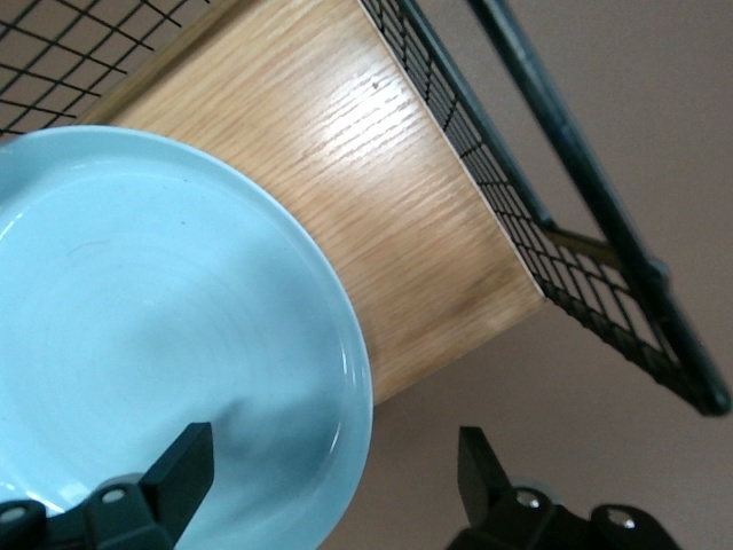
1. how much farther is pixel <682, 70> compared to pixel <513, 234>
115 mm
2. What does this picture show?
A light blue plate overlaps a wooden board with black wire mesh on its sides, with two black gripper fingers at the bottom of the view.
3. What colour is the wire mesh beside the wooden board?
The wire mesh is black.
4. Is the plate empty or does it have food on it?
It is empty.
